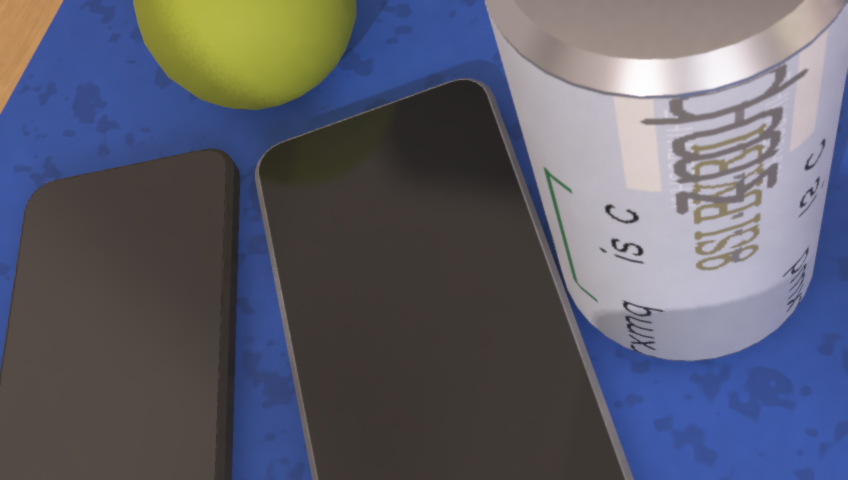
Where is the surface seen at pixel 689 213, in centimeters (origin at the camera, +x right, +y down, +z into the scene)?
(5.1, -0.5, 19.9)

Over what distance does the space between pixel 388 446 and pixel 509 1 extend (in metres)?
0.131

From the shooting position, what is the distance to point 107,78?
36.9 cm

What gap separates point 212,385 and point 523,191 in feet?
0.337

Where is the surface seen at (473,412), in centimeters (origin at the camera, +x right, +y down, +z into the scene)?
(1.3, 4.4, 26.6)

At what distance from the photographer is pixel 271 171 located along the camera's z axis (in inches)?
12.60

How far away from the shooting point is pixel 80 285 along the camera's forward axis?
31.7 cm

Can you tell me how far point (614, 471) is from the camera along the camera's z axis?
25.1cm

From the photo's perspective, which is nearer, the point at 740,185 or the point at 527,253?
the point at 740,185

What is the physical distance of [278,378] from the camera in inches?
11.59

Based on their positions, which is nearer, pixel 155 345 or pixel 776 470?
pixel 776 470

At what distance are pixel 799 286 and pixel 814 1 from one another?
10.4 cm

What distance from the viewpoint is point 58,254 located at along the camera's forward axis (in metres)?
0.325

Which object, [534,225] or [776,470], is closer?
[776,470]

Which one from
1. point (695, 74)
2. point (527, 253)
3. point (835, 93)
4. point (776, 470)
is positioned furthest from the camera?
point (527, 253)

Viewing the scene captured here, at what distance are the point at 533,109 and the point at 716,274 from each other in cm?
6.0

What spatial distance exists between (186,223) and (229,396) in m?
0.059

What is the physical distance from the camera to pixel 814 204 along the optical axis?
0.725 feet

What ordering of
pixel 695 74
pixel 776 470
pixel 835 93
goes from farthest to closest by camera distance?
pixel 776 470
pixel 835 93
pixel 695 74

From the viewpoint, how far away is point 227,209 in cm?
31.8

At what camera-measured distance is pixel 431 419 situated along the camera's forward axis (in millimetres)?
268

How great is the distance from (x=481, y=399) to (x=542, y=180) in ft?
0.233

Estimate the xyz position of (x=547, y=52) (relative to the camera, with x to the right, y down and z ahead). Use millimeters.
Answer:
(21, -31, 175)
